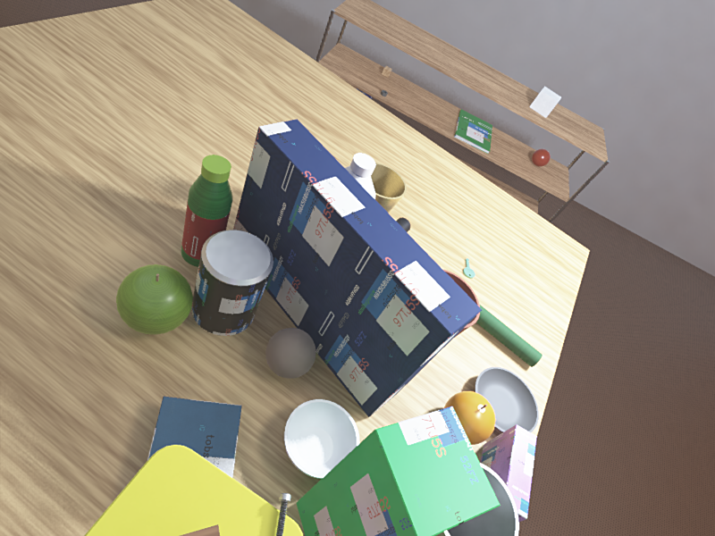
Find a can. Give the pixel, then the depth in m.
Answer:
[231,281], 0.467 m

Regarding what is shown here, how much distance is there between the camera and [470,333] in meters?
0.692

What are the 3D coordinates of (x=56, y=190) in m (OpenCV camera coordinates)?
(-0.376, -0.097, 0.587)

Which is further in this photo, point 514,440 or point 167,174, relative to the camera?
point 167,174

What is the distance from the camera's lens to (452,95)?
2.722 metres

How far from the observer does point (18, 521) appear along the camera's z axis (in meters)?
0.382

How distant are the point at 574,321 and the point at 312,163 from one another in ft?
6.705

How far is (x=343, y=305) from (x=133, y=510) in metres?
0.297

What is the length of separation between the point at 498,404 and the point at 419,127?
2.400 metres

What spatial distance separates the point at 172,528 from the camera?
0.775ft

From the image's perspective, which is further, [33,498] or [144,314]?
[144,314]

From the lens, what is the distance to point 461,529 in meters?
0.487

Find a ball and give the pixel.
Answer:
(290, 353)

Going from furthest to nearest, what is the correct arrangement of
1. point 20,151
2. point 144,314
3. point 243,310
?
1. point 20,151
2. point 243,310
3. point 144,314

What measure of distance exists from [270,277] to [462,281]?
9.48 inches

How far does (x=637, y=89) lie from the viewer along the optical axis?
7.935ft

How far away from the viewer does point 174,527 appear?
237 millimetres

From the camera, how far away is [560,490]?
5.271 feet

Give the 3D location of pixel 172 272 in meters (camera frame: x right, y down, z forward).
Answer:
(-0.198, 0.004, 0.500)

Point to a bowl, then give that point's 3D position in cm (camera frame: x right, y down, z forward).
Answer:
(319, 437), at (-4.1, 18.4, 51.0)
